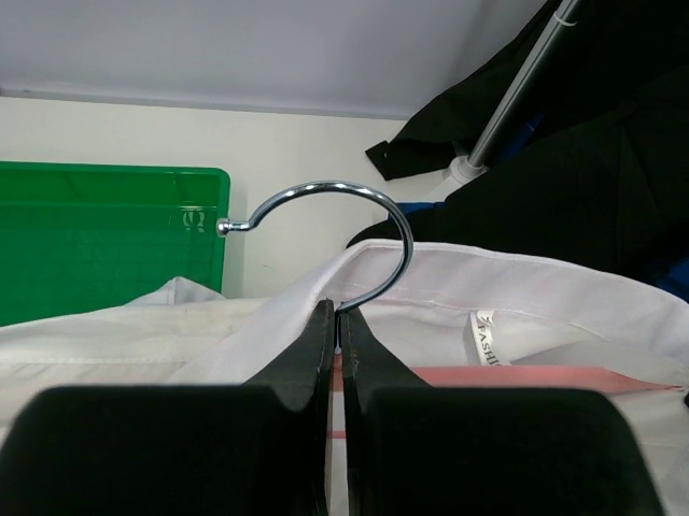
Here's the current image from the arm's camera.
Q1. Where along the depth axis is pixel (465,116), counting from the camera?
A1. approximately 563 millimetres

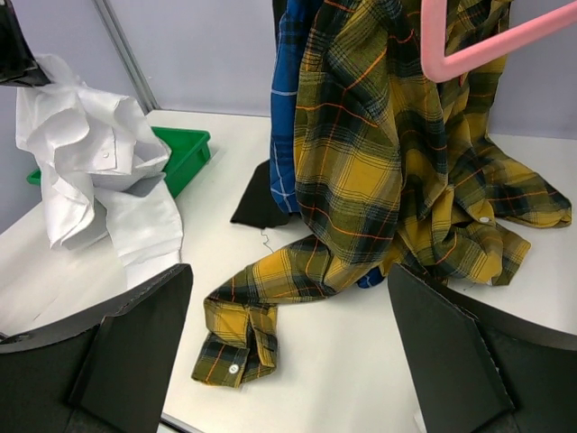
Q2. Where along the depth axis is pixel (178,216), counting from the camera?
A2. approximately 689 millimetres

